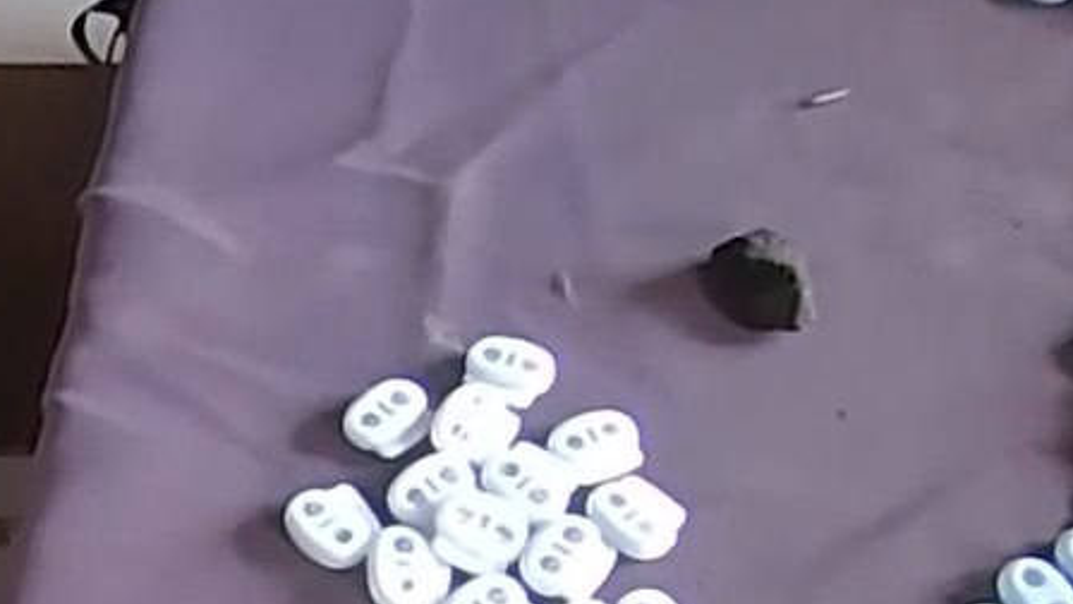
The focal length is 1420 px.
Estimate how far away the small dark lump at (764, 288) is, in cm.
37.8
